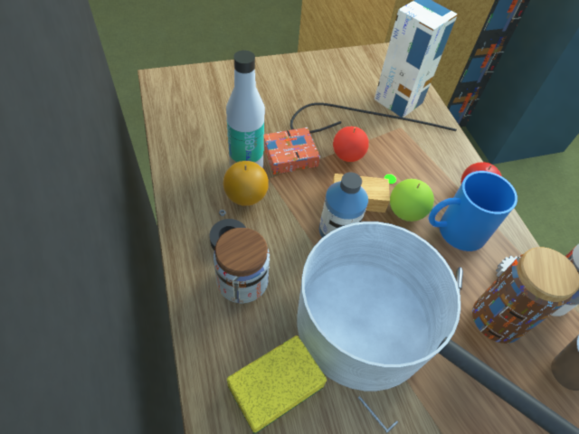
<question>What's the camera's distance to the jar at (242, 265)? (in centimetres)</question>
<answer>around 60.2 cm</answer>
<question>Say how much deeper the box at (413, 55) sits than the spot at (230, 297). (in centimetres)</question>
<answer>around 16.6 cm</answer>
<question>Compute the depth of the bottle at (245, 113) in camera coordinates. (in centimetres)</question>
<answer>around 69.0 cm</answer>
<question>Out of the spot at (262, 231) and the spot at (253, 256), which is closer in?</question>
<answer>the spot at (253, 256)</answer>
